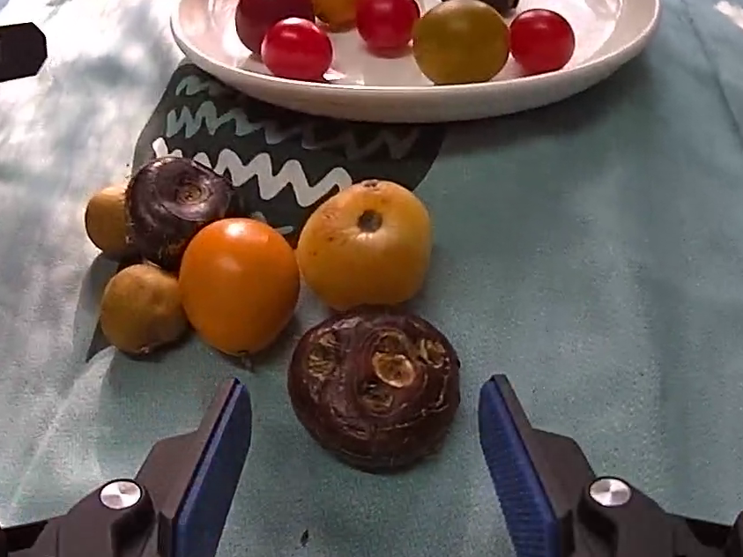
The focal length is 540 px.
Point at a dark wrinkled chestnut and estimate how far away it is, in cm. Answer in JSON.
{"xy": [373, 389], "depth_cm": 12.4}
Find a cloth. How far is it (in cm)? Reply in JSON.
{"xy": [730, 294], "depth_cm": 14.9}
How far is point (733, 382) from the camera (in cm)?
13.0
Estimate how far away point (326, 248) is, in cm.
14.4
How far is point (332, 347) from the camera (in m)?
0.131
